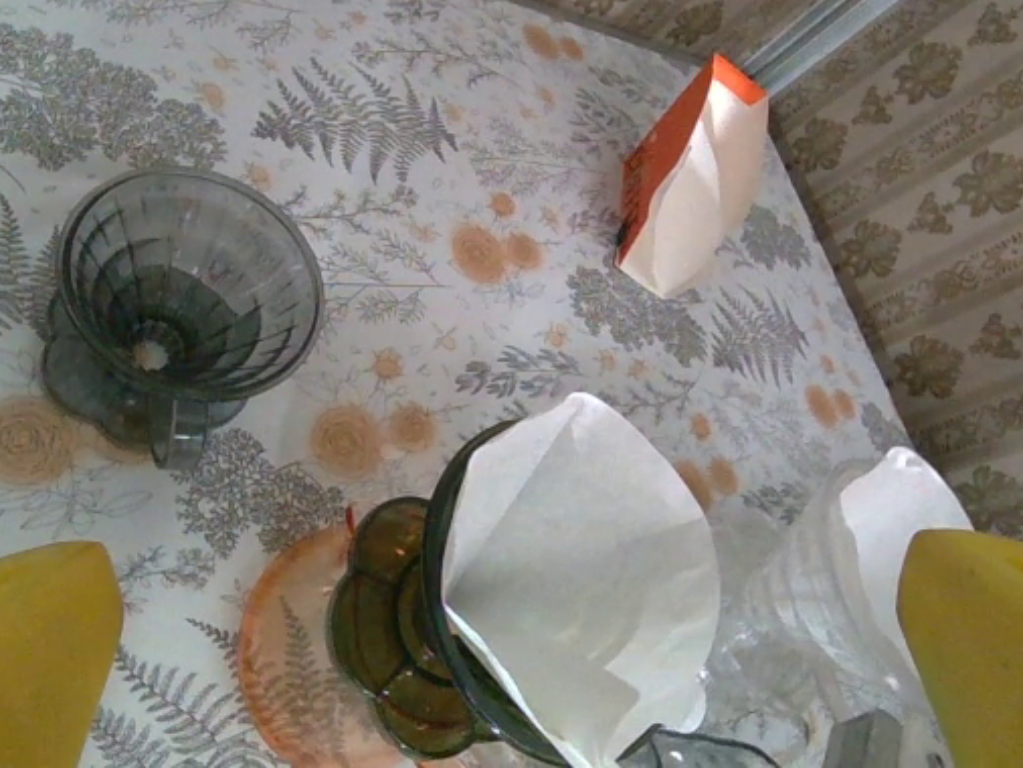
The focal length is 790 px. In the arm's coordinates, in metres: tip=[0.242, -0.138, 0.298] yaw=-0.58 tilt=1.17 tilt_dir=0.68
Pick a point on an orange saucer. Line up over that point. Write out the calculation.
Orange saucer: pixel (284, 659)
Where the gripper would land: (56, 757)
Error right in the image ≈ 0.081 m
Error up in the image ≈ 0.040 m
Image right, in the arm's axes = (cos(yaw), sin(yaw)) = (cos(-0.58), sin(-0.58)) = (0.836, -0.548)
Image up, in the arm's axes = (-sin(yaw), cos(yaw)) = (0.548, 0.836)
Move = error right × image right + error up × image up = 0.081 × (0.836, -0.548) + 0.040 × (0.548, 0.836) = (0.090, -0.011) m
Target = tip + move = (0.242, -0.138) + (0.090, -0.011) = (0.332, -0.149) m
Distance to move = √(0.090² + (-0.011)²) = 0.091 m
Lined up before moving (within 0.02 m)? 0.091 ≥ 0.02, so no
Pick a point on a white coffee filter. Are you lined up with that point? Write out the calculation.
White coffee filter: pixel (591, 560)
Where the gripper would land: (56, 757)
Error right in the image ≈ 0.135 m
Error up in the image ≈ 0.056 m
Image right, in the arm's axes = (cos(yaw), sin(yaw)) = (cos(-0.58), sin(-0.58)) = (0.836, -0.548)
Image up, in the arm's axes = (-sin(yaw), cos(yaw)) = (0.548, 0.836)
Move = error right × image right + error up × image up = 0.135 × (0.836, -0.548) + 0.056 × (0.548, 0.836) = (0.144, -0.027) m
Target = tip + move = (0.242, -0.138) + (0.144, -0.027) = (0.386, -0.165) m
Distance to move = √(0.144² + (-0.027)²) = 0.147 m
Lined up (within 0.02 m)? 0.147 ≥ 0.02, so no
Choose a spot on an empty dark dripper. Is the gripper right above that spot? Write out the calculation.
Empty dark dripper: pixel (187, 296)
Where the gripper would land: (56, 757)
Error right in the image ≈ -0.001 m
Error up in the image ≈ 0.186 m
Image right, in the arm's axes = (cos(yaw), sin(yaw)) = (cos(-0.58), sin(-0.58)) = (0.836, -0.548)
Image up, in the arm's axes = (-sin(yaw), cos(yaw)) = (0.548, 0.836)
Move = error right × image right + error up × image up = -0.001 × (0.836, -0.548) + 0.186 × (0.548, 0.836) = (0.101, 0.156) m
Target = tip + move = (0.242, -0.138) + (0.101, 0.156) = (0.343, 0.018) m
Distance to move = √(0.101² + 0.156²) = 0.186 m
Lined up (within 0.02 m)? 0.186 ≥ 0.02, so no
